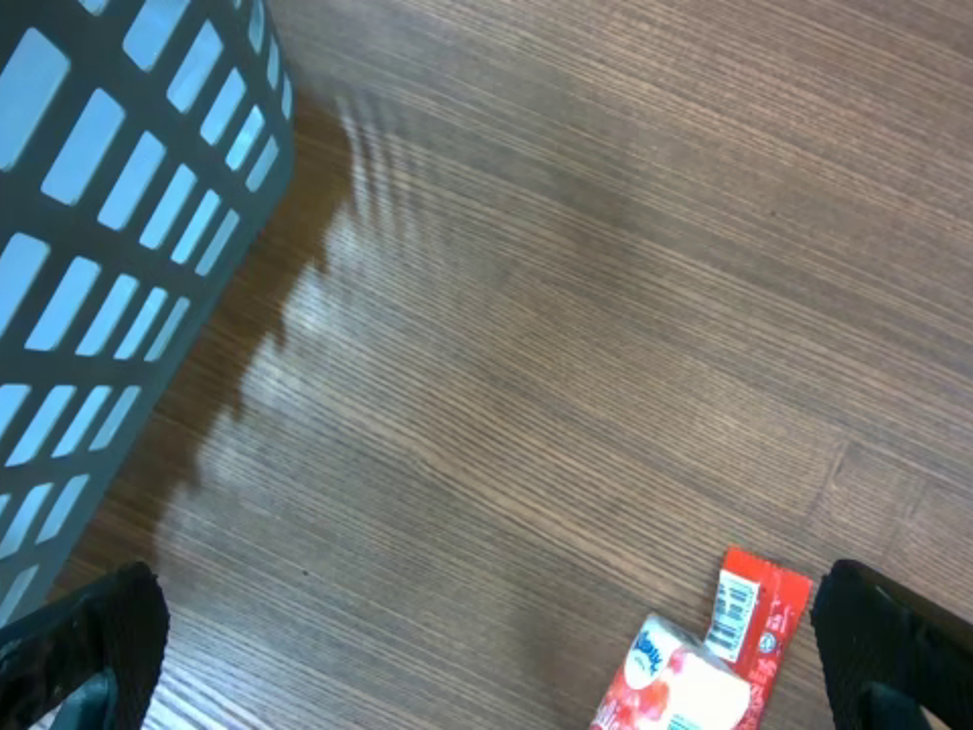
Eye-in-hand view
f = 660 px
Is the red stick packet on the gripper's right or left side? Pretty sure it's right.
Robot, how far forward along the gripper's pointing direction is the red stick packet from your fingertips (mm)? Something like 132mm.
